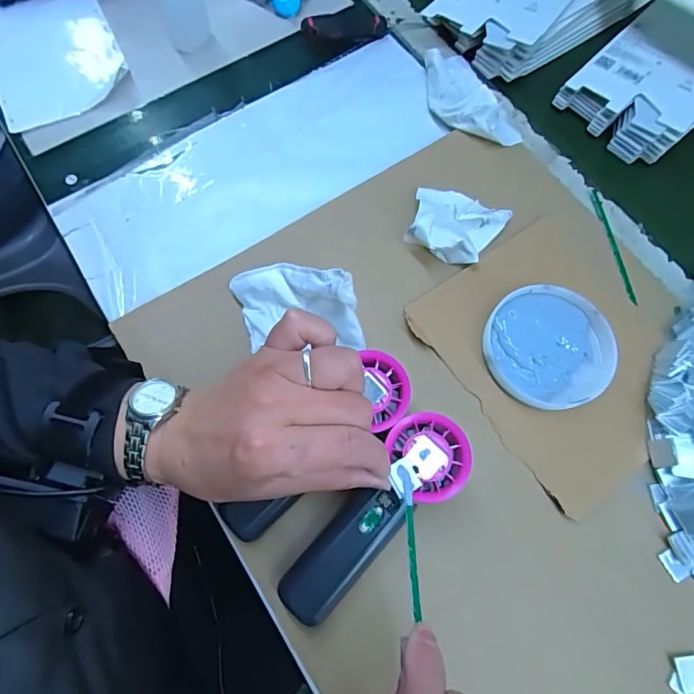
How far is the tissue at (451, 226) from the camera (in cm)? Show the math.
Edge pixels: (415, 193), (506, 225)
Actual size ≈ 8.3 cm
Size in the image = sqrt((506 - 415)^2 + (225 - 193)^2) = 96 px
Focal length ≈ 460 px
Depth = focal length * actual size / size in the image = 460 * 8.3 / 96 = 39.8 cm
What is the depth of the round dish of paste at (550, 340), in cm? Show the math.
Edge pixels: (482, 347), (618, 348)
Actual size ≈ 11.0 cm
Size in the image = sqrt((618 - 482)^2 + (348 - 347)^2) = 136 px
Depth = focal length * actual size / size in the image = 460 * 11.0 / 136 = 37.2 cm
